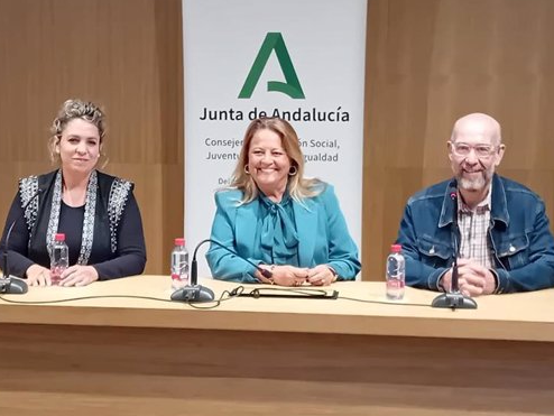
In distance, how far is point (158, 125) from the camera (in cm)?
486

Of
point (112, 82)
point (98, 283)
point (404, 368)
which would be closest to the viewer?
point (404, 368)

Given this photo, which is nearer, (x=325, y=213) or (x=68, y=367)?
(x=68, y=367)

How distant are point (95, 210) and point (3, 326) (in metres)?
0.74

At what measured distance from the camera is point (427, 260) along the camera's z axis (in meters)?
3.01

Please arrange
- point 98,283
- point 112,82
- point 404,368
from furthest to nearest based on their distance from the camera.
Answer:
point 112,82, point 98,283, point 404,368

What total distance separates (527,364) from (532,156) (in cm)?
259

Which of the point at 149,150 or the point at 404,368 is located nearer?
the point at 404,368

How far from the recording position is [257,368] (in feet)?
7.93

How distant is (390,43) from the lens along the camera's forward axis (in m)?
4.71

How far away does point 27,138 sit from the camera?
16.1 ft

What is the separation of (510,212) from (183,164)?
7.89 feet

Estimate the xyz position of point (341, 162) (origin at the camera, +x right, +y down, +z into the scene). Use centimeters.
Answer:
(32, -23, 416)

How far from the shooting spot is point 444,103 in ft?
15.5

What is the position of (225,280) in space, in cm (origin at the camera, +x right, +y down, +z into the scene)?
(-18, 26, 289)

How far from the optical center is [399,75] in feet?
15.5

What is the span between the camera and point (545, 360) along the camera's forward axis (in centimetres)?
236

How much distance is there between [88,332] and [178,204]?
2509 mm

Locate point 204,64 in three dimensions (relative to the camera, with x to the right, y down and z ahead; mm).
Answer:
(-369, -731, 4199)

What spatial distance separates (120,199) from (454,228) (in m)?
1.25

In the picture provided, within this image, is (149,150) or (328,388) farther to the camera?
(149,150)

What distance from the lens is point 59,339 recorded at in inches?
96.5

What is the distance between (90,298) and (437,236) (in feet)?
4.18
